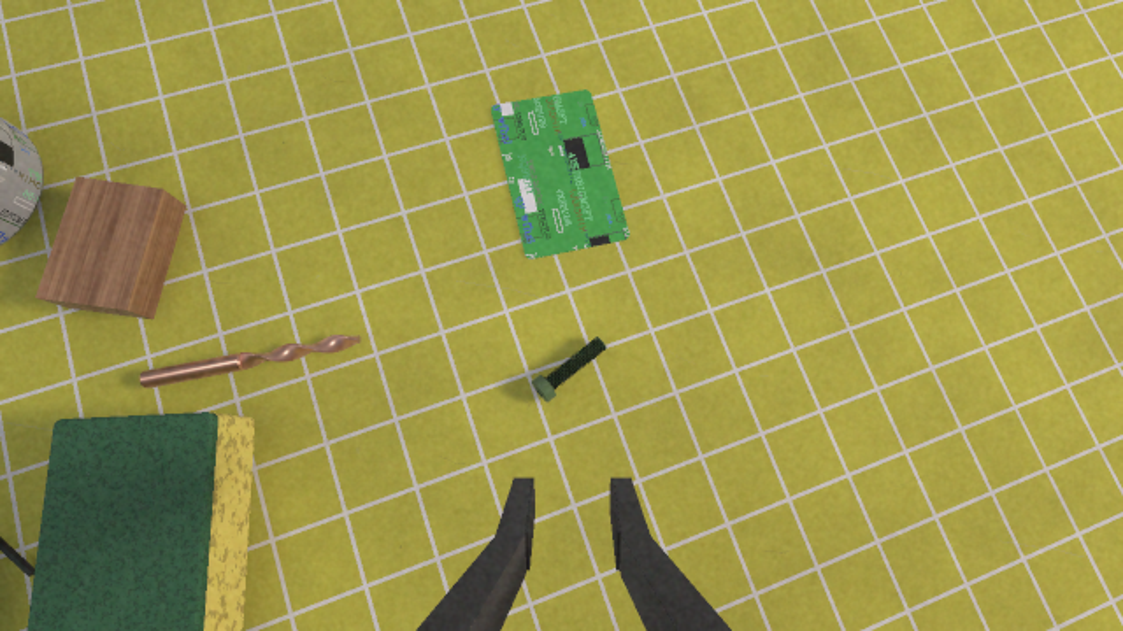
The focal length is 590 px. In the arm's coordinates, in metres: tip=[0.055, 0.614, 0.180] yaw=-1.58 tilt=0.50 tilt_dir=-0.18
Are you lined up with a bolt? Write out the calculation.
Bolt: pixel (567, 368)
Going straight down, the gripper lands at: (548, 475)
Gap right in the picture ≈ 0.008 m
Gap up in the picture ≈ 0.047 m
Picture right, in the arm's axes = (cos(yaw), sin(yaw)) = (cos(-1.58), sin(-1.58)) = (-0.009, -1.000)
Picture up, in the arm's axes = (-sin(yaw), cos(yaw)) = (1.000, -0.009)
Move = gap right · picture right + gap up · picture up = 0.008 · (-0.009, -1.000) + 0.047 · (1.000, -0.009) = (0.047, -0.008) m
Goal = tip + move = (0.055, 0.614) + (0.047, -0.008) = (0.102, 0.606) m
Length of the move = √(0.047² + (-0.008)²) = 0.048 m
Lined up (within 0.02 m)? 0.048 ≥ 0.02, so no
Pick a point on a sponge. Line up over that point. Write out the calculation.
Sponge: pixel (144, 524)
Going straight down, the gripper lands at: (548, 475)
Gap right in the picture ≈ -0.150 m
Gap up in the picture ≈ -0.015 m
Picture right, in the arm's axes = (cos(yaw), sin(yaw)) = (cos(-1.58), sin(-1.58)) = (-0.009, -1.000)
Picture up, in the arm's axes = (-sin(yaw), cos(yaw)) = (1.000, -0.009)
Move = gap right · picture right + gap up · picture up = -0.150 · (-0.009, -1.000) + (-0.015) · (1.000, -0.009) = (-0.014, 0.150) m
Goal = tip + move = (0.055, 0.614) + (-0.014, 0.150) = (0.041, 0.764) m
Length of the move = √((-0.014)² + 0.150²) = 0.151 m
Lined up before the move (within 0.02 m)? 0.151 ≥ 0.02, so no
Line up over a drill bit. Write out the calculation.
Drill bit: pixel (241, 361)
Going straight down, the gripper lands at: (548, 475)
Gap right in the picture ≈ -0.138 m
Gap up in the picture ≈ 0.050 m
Picture right, in the arm's axes = (cos(yaw), sin(yaw)) = (cos(-1.58), sin(-1.58)) = (-0.009, -1.000)
Picture up, in the arm's axes = (-sin(yaw), cos(yaw)) = (1.000, -0.009)
Move = gap right · picture right + gap up · picture up = -0.138 · (-0.009, -1.000) + 0.050 · (1.000, -0.009) = (0.051, 0.138) m
Goal = tip + move = (0.055, 0.614) + (0.051, 0.138) = (0.106, 0.752) m
Length of the move = √(0.051² + 0.138²) = 0.147 m
Lined up before the move (within 0.02 m)? 0.147 ≥ 0.02, so no
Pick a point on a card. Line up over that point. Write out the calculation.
Card: pixel (558, 174)
Going straight down, the gripper lands at: (548, 475)
Gap right in the picture ≈ 0.004 m
Gap up in the picture ≈ 0.148 m
Picture right, in the arm's axes = (cos(yaw), sin(yaw)) = (cos(-1.58), sin(-1.58)) = (-0.009, -1.000)
Picture up, in the arm's axes = (-sin(yaw), cos(yaw)) = (1.000, -0.009)
Move = gap right · picture right + gap up · picture up = 0.004 · (-0.009, -1.000) + 0.148 · (1.000, -0.009) = (0.148, -0.005) m
Goal = tip + move = (0.055, 0.614) + (0.148, -0.005) = (0.203, 0.609) m
Length of the move = √(0.148² + (-0.005)²) = 0.148 m
Lined up before the move (within 0.02 m)? 0.148 ≥ 0.02, so no
